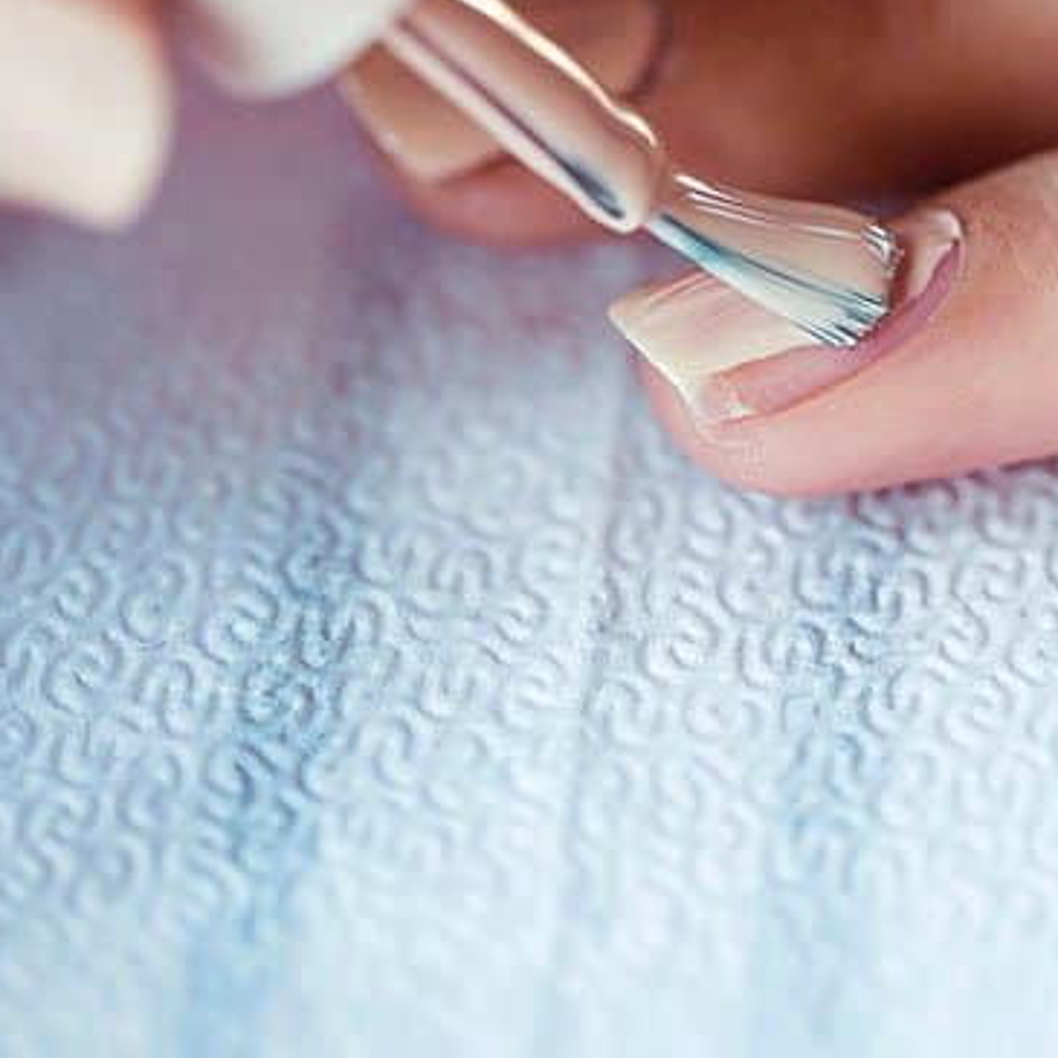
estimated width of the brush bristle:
5 millimeters
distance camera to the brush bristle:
173 millimeters
